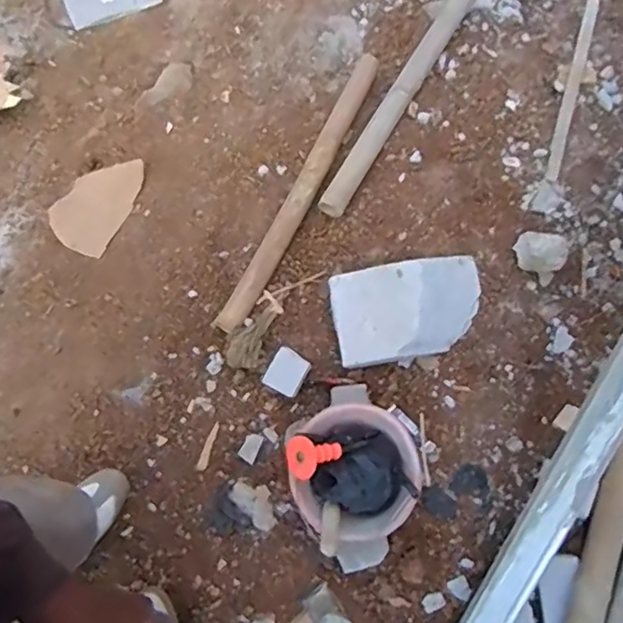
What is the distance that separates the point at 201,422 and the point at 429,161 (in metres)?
0.834

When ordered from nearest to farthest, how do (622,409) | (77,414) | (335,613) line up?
(335,613) → (622,409) → (77,414)

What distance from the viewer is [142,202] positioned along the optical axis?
1.435 m

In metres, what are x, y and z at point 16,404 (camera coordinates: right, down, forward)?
(-0.650, 0.204, 1.283)

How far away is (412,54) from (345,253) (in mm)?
588

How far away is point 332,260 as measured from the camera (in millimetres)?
1406

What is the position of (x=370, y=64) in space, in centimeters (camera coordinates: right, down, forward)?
(15.0, -62.5, 147.7)

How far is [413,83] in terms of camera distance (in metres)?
1.472

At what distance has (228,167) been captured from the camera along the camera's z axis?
4.875ft

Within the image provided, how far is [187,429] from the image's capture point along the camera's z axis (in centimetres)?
127.5

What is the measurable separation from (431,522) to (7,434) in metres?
0.923

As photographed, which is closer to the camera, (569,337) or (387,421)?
(387,421)

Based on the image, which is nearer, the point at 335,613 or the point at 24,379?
the point at 335,613

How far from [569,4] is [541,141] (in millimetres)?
471

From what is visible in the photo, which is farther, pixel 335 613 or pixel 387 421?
pixel 387 421

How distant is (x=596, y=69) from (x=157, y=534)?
1.583 meters

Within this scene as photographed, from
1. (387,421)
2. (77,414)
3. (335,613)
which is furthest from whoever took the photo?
(77,414)

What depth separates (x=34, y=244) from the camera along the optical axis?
1401mm

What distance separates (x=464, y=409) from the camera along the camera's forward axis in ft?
4.205

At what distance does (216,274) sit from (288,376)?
314mm

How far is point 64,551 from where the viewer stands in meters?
0.749

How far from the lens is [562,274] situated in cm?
137.4

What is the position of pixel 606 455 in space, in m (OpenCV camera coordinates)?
(0.490, 0.239, 0.968)
